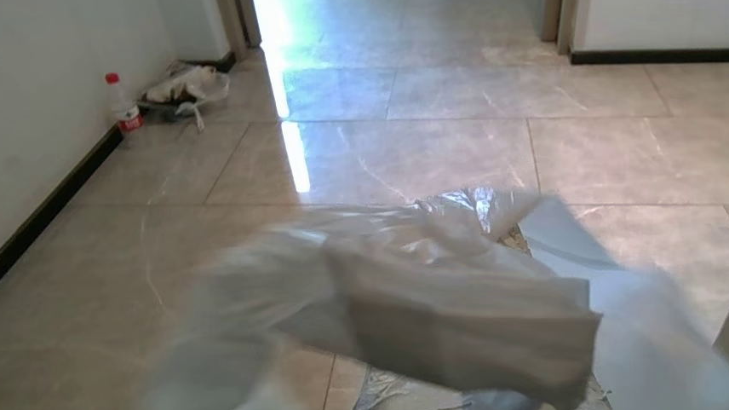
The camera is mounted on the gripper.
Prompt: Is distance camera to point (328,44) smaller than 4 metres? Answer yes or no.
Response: Yes.

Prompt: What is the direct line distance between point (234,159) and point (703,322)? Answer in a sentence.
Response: The distance is about 1.20 metres.

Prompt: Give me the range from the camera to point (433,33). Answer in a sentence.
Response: The camera is 2.18 metres from point (433,33).

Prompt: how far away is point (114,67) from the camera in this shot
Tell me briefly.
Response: Depth: 1.71 metres.

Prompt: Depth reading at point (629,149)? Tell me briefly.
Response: Estimated at 1.40 metres.

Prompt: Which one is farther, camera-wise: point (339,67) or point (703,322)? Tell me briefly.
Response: Point (339,67), by depth.

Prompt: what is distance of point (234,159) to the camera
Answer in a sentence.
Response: It's 1.56 metres away.

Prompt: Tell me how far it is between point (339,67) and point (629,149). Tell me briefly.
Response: 1.04 metres or so.

